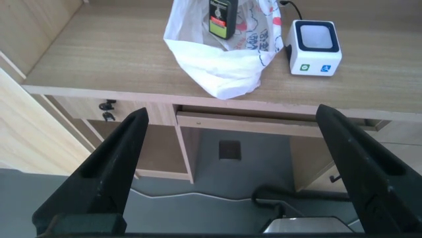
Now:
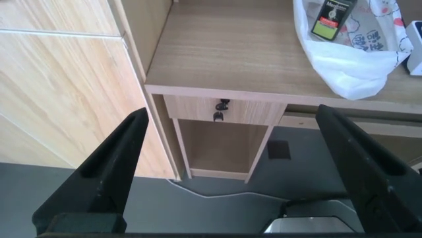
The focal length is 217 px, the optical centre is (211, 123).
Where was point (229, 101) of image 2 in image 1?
[115, 101]
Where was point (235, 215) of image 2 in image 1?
[177, 215]
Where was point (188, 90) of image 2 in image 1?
[65, 91]
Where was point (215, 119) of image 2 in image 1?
[107, 119]
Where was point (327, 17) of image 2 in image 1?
[215, 16]
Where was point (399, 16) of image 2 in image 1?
[278, 15]
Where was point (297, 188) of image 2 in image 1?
[243, 188]
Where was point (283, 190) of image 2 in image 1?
[229, 190]
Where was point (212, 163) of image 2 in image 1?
[154, 163]
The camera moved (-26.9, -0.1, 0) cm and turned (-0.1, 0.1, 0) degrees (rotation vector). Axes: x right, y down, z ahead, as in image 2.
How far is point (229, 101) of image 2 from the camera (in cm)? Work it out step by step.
In image 1: (115, 101)
Lens distortion: small
Corrected for the turn = (115, 101) rotated by (0.1, -0.1, 0) degrees = (115, 101)
Disparity in x = 115 - 229 = -114 px
Pixels from centre = 115 - 211 = -96 px
Depth = (focal length * move right - pixels from centre * move ahead) / disparity = (217 * (-26.9) - (-96) * 0) / (-114) = (-5837.3 - 0) / (-114) = -5837.3 / (-114) = 51.2 cm
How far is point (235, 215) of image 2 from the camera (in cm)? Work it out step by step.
In image 1: (177, 215)
Lens distortion: small
Corrected for the turn = (177, 215) rotated by (0.1, -0.1, 0) degrees = (177, 215)
Disparity in x = 177 - 235 = -58 px
Pixels from centre = 177 - 211 = -34 px
Depth = (focal length * move right - pixels from centre * move ahead) / disparity = (217 * (-26.9) - (-34) * 0) / (-58) = (-5837.3 - 0) / (-58) = -5837.3 / (-58) = 100.6 cm
